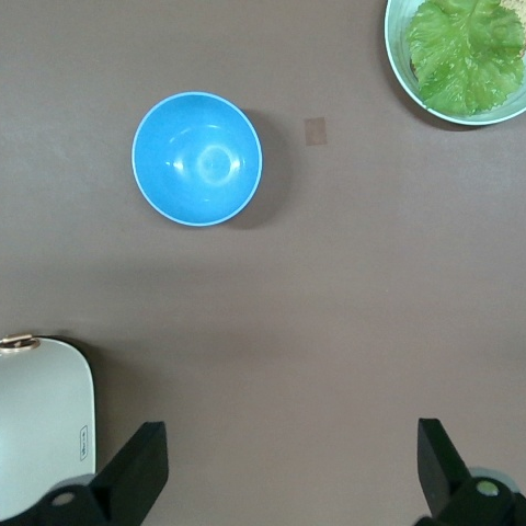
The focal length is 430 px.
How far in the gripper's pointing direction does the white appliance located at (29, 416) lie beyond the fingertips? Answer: about 23.6 cm
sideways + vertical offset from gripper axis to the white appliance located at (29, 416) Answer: left 27.4 cm / down 10.4 cm
